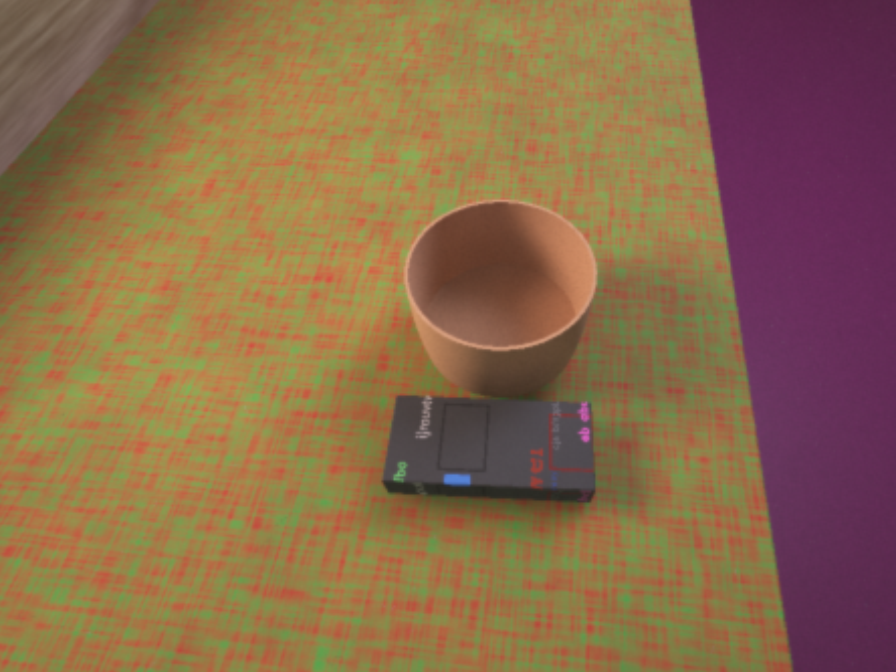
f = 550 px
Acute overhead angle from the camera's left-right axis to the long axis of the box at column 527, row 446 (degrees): 6
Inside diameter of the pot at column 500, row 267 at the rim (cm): 12
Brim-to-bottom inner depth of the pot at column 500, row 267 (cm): 6
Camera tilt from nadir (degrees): 33
